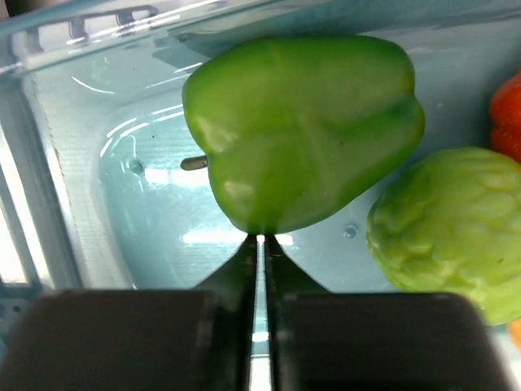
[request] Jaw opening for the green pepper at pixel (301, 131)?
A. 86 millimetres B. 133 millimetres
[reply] A
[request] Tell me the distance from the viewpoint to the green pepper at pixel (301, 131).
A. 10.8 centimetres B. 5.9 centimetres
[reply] A
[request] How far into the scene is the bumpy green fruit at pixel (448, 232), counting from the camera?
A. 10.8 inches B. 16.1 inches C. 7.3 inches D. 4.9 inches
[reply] D
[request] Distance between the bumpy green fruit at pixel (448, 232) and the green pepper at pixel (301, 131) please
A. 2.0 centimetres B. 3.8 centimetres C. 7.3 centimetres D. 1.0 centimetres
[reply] C
